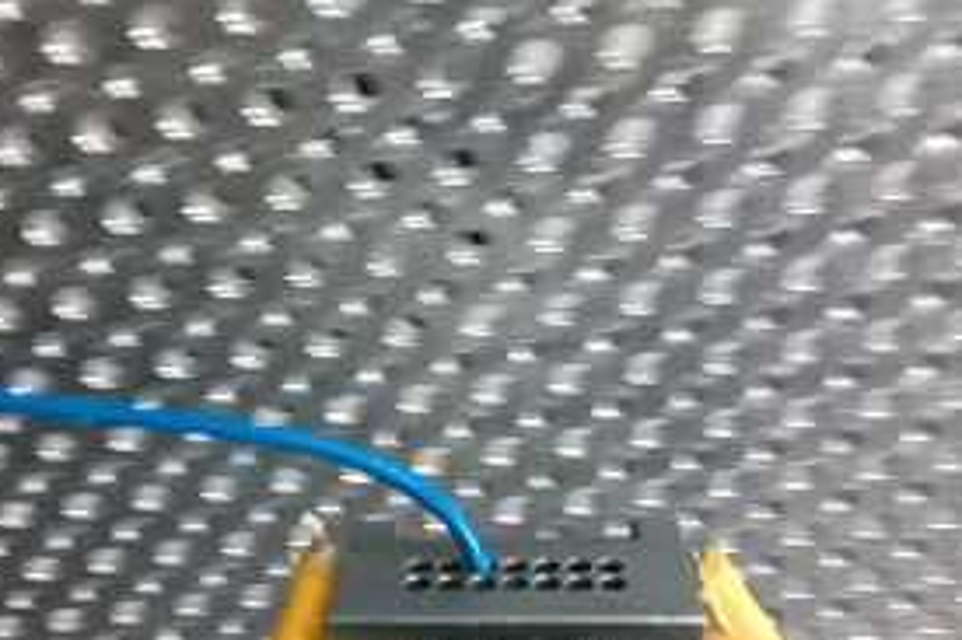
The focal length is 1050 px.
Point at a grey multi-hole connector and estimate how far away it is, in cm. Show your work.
Location: (568, 627)
Edge pixels: (330, 610), (701, 610)
Span in pixels = 701 - 330 = 371 px
Actual span ≈ 4.3 cm
Depth = focal length * actual span / span in pixels = 1050 * 4.3 / 371 = 12.2 cm
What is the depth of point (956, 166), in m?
0.243
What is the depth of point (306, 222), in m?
0.253
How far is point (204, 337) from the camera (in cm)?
27.0
